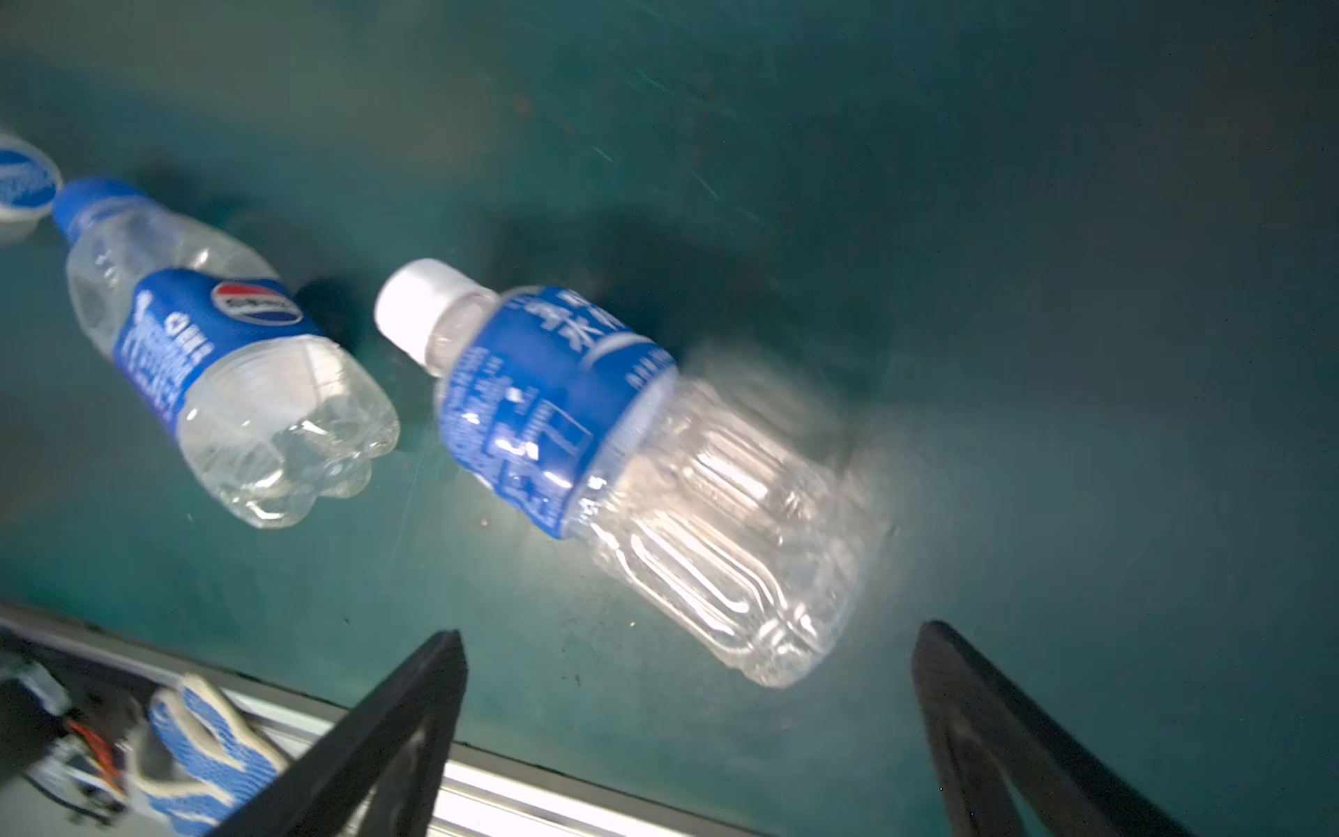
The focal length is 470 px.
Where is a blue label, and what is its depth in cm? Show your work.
Pixel: (555, 367)
Endpoints: (487, 482), (601, 309)
Size in the image = √((601 - 487)² + (482 - 309)²) = 207 px
Real size ≈ 5.7 cm
Depth = focal length × real size / size in the image = 470 × 5.7 / 207 = 12.9 cm
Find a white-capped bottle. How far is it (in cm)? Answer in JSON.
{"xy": [611, 446], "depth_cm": 12.6}
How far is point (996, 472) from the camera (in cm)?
14.9
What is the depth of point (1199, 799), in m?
0.155
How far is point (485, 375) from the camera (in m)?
0.126
